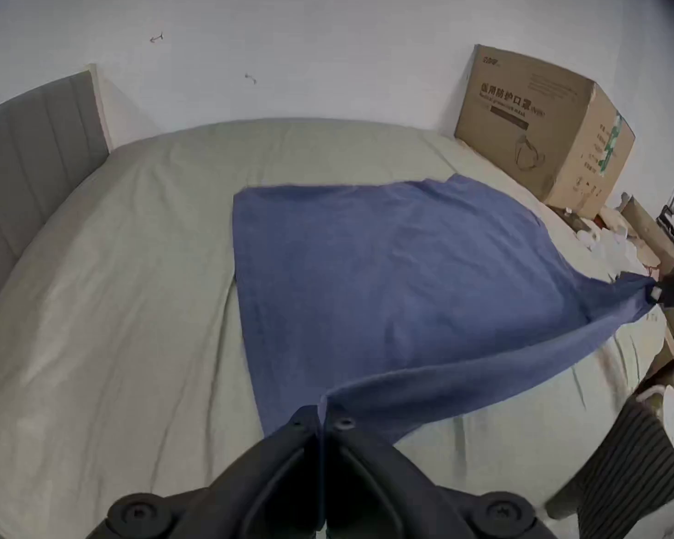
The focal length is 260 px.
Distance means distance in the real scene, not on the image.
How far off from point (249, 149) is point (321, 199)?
0.334 m

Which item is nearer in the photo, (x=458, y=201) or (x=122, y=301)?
(x=122, y=301)

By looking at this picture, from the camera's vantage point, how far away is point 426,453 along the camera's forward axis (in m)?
0.187

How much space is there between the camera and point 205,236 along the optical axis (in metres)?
0.350

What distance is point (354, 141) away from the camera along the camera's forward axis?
0.725m

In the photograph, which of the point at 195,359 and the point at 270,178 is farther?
the point at 270,178

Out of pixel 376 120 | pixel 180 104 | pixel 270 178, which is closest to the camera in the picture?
pixel 270 178

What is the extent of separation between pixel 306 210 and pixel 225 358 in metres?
0.261

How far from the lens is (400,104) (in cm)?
98.2

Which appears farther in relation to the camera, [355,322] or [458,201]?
[458,201]

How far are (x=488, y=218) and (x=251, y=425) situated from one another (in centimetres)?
54.1

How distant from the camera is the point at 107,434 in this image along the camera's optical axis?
0.146 metres

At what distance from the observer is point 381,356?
0.250 meters

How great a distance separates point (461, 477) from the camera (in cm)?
17.1

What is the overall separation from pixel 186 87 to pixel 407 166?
83.4 centimetres

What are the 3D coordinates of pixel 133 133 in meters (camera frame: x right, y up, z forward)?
(-0.783, 0.574, 0.742)

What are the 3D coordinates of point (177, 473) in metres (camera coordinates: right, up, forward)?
(-0.132, -0.168, 0.144)

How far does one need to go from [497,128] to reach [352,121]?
60.1cm

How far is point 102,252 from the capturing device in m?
0.307

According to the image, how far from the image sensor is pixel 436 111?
3.387 feet

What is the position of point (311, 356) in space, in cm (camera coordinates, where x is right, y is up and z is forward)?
(-2.4, -8.4, 24.2)

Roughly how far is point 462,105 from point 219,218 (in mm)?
1240

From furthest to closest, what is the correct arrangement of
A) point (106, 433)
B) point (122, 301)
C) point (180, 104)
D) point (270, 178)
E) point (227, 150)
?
point (180, 104), point (227, 150), point (270, 178), point (122, 301), point (106, 433)
